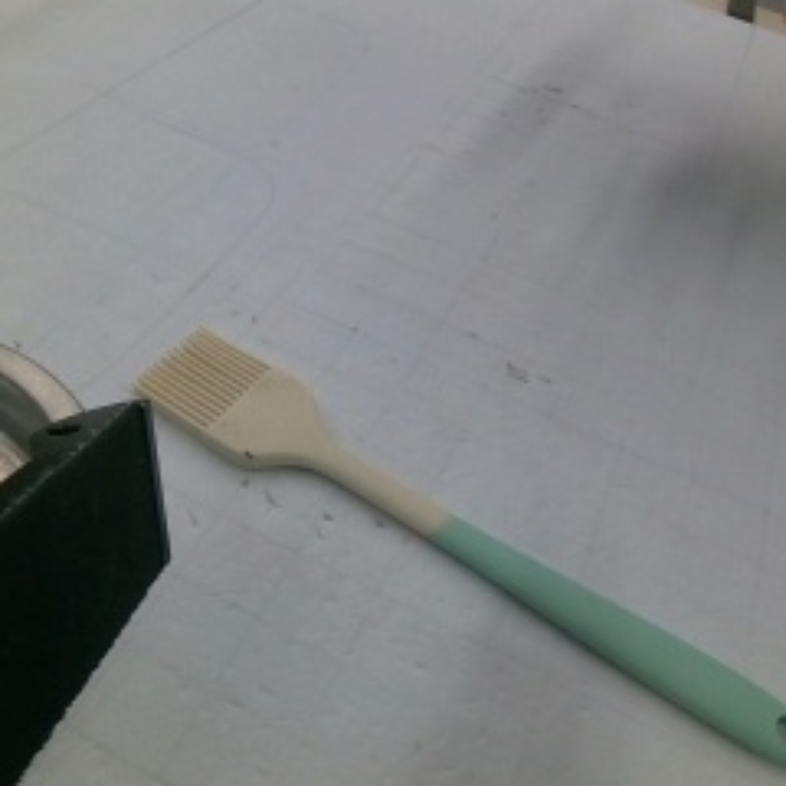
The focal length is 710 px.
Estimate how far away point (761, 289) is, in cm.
29.0
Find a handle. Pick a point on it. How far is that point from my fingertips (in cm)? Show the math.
Where the fingertips would meet: pixel (498, 432), depth ≈ 11.2 cm
Handle: pixel (669, 666), depth ≈ 17.6 cm
Forward = object depth - fingertip depth = 17.6 - 11.2 = 6.4 cm
Right of the fingertips ≈ 4.9 cm
Down from the fingertips ≈ 6.2 cm
Total distance = sqrt(forward^2 + right^2 + down^2) = sqrt(6.4^2 + 4.9^2 + 6.2^2) = 10.2 cm
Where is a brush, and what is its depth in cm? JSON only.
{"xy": [237, 401], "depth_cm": 20.4}
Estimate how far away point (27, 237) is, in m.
0.243
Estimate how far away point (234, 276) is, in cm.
24.7
